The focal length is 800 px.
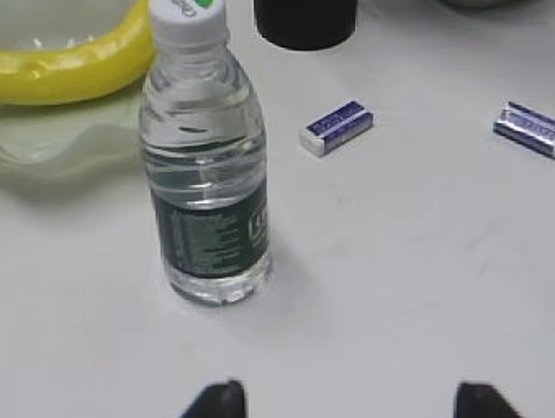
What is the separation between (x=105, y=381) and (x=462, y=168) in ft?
0.834

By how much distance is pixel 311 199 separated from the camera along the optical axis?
1.616 feet

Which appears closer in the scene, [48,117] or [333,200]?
[333,200]

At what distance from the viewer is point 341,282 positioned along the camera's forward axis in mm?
448

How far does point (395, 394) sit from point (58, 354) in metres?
0.172

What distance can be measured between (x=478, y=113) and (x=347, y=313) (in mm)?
194

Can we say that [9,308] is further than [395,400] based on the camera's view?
Yes

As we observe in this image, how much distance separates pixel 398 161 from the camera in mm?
514

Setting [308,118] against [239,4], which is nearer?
[308,118]

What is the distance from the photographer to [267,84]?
572 millimetres

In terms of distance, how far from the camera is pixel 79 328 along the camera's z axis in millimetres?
429

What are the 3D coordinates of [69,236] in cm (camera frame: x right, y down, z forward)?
(-12.0, 1.6, 47.4)

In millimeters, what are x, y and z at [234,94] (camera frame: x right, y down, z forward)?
(-19, -51, 358)

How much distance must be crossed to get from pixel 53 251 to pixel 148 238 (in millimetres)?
53

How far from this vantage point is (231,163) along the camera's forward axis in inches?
14.60

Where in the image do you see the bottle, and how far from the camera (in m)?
(205,172), 0.369 m

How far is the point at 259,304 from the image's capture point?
0.438 m

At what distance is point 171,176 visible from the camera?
37.2 cm
